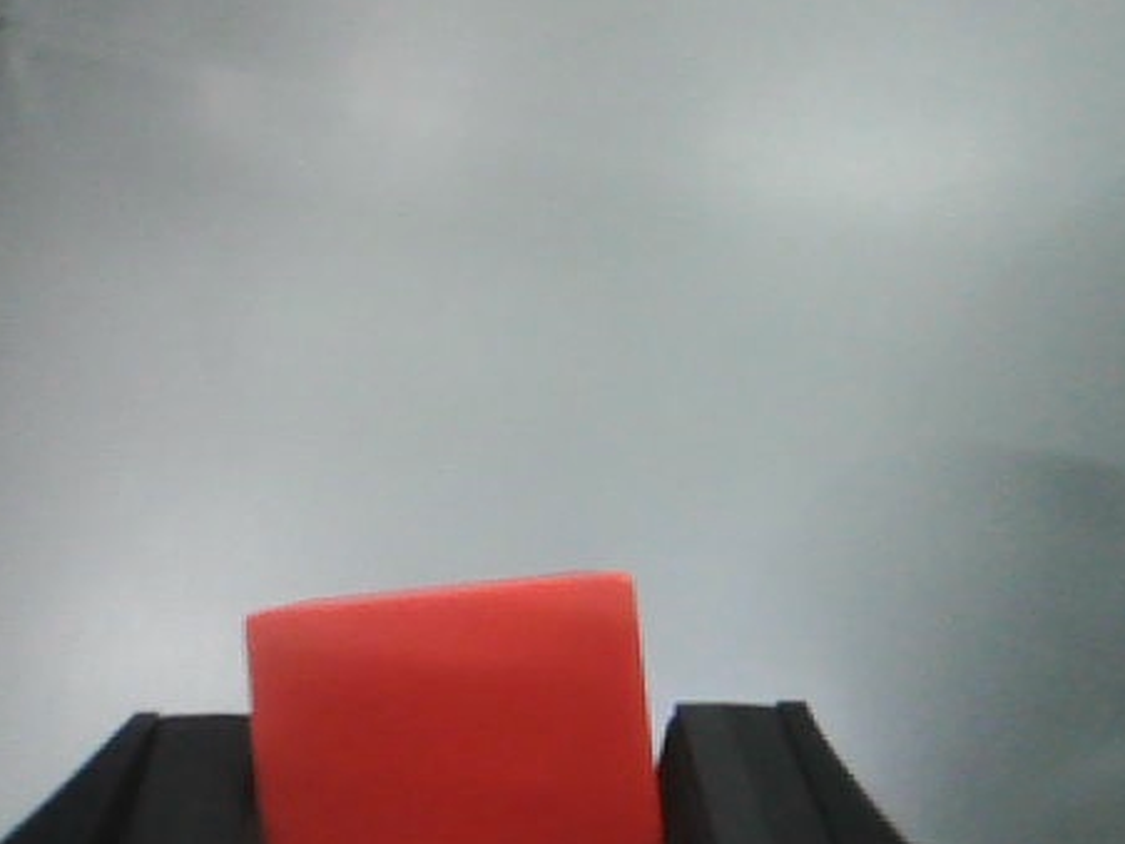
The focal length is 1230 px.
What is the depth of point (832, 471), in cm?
134.6
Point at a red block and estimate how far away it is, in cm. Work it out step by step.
Pixel: (461, 815)
Opposite edges: (262, 811), (653, 770)
Size in pixels = √((653 - 262)² + (811 - 770)²) = 393 px
Actual size ≈ 3.6 cm
Depth = focal length × actual size / size in pixels = 1230 × 3.6 / 393 = 11.3 cm
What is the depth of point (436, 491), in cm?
130.9
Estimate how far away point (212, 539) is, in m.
1.27
